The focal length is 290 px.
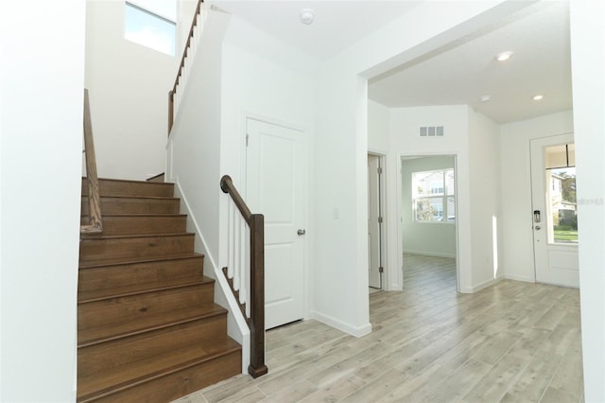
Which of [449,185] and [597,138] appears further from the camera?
[449,185]

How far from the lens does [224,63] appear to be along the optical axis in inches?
104

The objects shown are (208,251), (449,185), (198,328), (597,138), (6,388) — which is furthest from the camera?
(449,185)

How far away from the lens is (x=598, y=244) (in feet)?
4.14

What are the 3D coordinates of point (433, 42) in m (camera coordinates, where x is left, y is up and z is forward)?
(-1.04, 1.26, 2.27)

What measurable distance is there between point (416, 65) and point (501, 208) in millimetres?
3394

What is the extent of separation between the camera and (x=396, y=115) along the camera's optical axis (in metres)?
4.53

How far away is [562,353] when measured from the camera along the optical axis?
7.82 feet

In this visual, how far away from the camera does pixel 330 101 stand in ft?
10.2

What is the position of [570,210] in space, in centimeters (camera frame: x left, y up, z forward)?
(-432, -14, 462)

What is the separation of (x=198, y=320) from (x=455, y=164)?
4132 mm

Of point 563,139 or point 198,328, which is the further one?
point 563,139

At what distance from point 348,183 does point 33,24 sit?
2.36 metres

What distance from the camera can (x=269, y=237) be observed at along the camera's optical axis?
288cm

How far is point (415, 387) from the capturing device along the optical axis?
191 centimetres

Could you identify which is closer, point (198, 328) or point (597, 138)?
point (597, 138)

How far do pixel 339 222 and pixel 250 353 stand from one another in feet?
4.72

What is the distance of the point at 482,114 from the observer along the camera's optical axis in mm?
4758

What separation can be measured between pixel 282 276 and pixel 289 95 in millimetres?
1924

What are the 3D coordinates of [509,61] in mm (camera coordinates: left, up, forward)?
(-2293, 1548, 3184)

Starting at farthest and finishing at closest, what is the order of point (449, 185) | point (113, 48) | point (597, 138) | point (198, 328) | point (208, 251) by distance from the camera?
point (449, 185) → point (113, 48) → point (208, 251) → point (198, 328) → point (597, 138)

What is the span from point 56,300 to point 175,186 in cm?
276

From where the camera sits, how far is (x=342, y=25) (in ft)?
8.34
